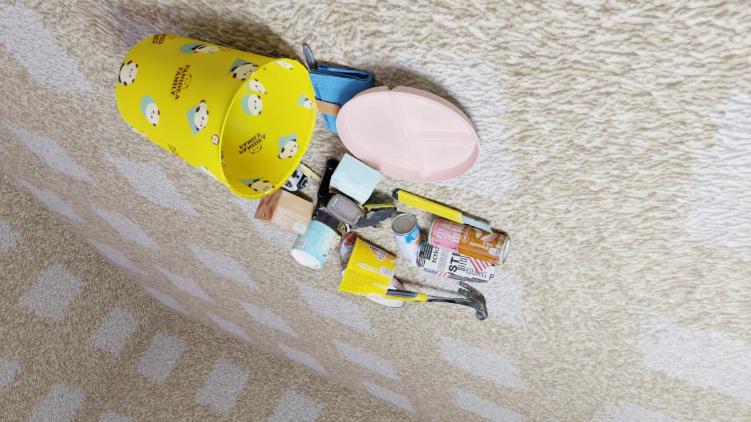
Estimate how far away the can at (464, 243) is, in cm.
102.5
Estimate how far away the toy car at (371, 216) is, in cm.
111.0
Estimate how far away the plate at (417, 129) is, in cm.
84.2
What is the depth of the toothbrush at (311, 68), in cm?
88.9
